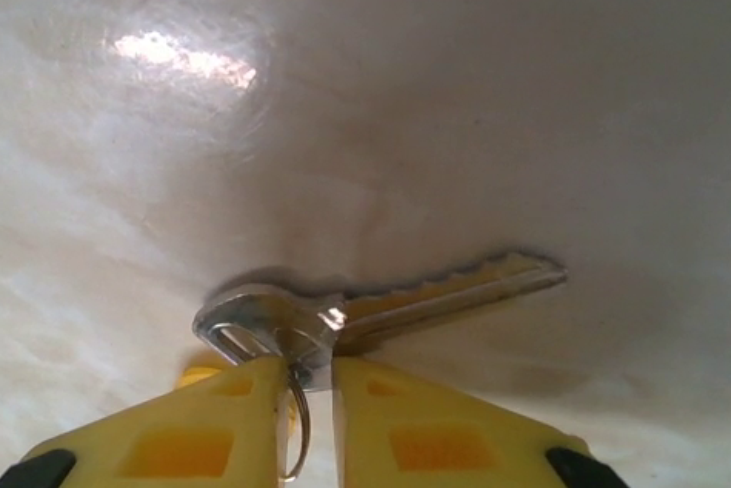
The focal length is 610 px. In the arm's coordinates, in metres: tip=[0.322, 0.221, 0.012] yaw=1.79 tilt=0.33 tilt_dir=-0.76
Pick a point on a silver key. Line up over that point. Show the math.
Silver key: at (431, 296)
Going straight down, the gripper lands at: (315, 374)
Gap right in the picture ≈ 0.015 m
Gap up in the picture ≈ 0.021 m
Picture right, in the arm's axes = (cos(yaw), sin(yaw)) = (cos(1.79), sin(1.79)) = (-0.217, 0.976)
Picture up, in the arm's axes = (-sin(yaw), cos(yaw)) = (-0.976, -0.217)
Move = gap right · picture right + gap up · picture up = 0.015 · (-0.217, 0.976) + 0.021 · (-0.976, -0.217) = (-0.024, 0.010) m
New position = tip + move = (0.322, 0.221) + (-0.024, 0.010) = (0.298, 0.231) m
Length of the move = √((-0.024)² + 0.010²) = 0.026 m
Already lined up (within 0.02 m)? 0.026 ≥ 0.02, so no
